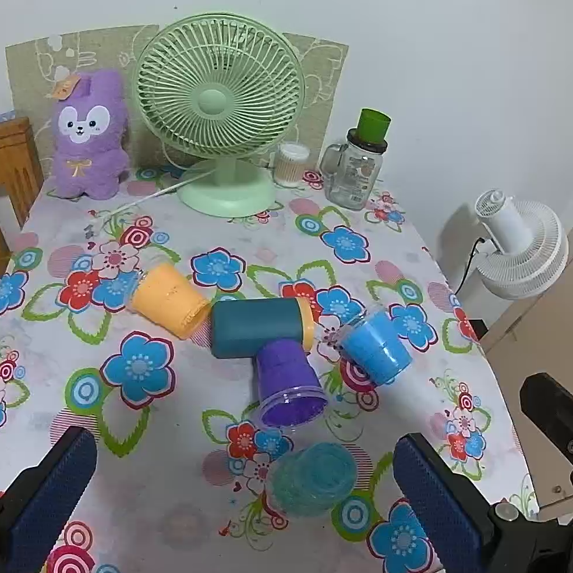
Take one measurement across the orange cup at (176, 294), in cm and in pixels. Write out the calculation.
True size: about 6.1 cm
Opposite edges: (158, 325), (187, 278)
Size in the image = sqrt((187 - 158)^2 + (325 - 278)^2) = 55 px
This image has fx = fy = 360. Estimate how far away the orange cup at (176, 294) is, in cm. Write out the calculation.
Depth = focal length * true size / size in the image = 360 * 6.1 / 55 = 39.9 cm
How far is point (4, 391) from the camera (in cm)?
34.7
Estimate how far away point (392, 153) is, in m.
0.68
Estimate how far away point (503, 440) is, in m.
0.38
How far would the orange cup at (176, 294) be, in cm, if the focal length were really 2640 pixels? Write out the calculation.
Depth = focal length * true size / size in the image = 2640 * 6.1 / 55 = 292.8 cm
